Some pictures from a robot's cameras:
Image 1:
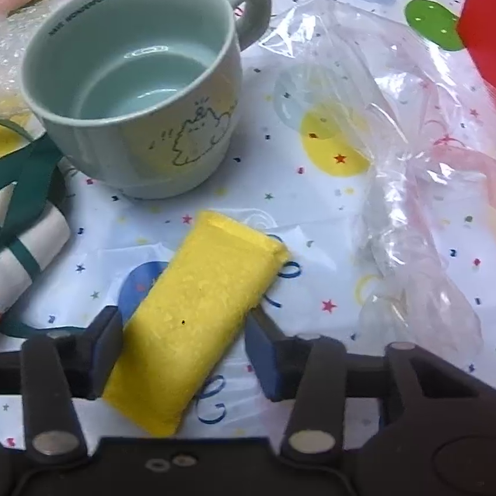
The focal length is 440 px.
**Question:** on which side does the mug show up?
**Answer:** left

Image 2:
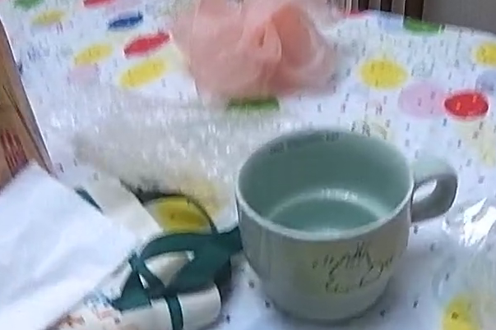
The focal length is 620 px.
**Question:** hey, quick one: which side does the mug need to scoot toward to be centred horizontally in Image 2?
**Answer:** left

